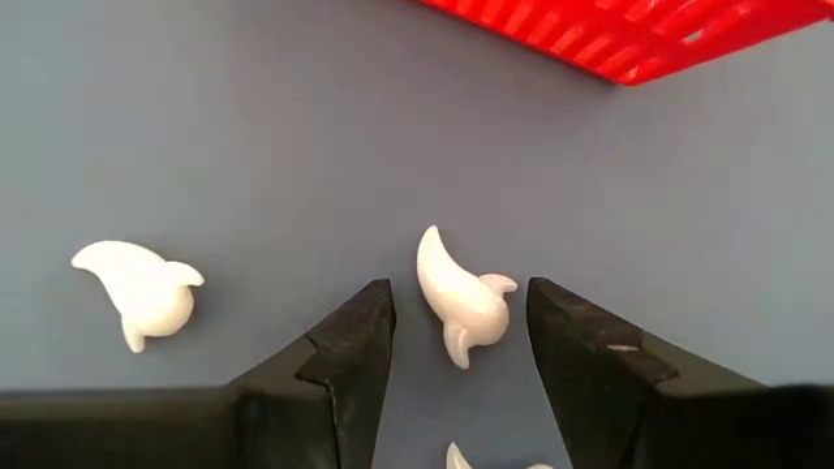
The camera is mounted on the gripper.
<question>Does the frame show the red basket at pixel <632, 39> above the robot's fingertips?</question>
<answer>yes</answer>
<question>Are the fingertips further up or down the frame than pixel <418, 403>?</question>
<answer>up</answer>
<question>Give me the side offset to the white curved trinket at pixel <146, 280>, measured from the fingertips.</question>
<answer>6.9 cm left</answer>
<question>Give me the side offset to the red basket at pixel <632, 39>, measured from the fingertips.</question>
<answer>4.0 cm right</answer>
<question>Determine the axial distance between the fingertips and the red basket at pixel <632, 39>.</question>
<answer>1.3 cm</answer>
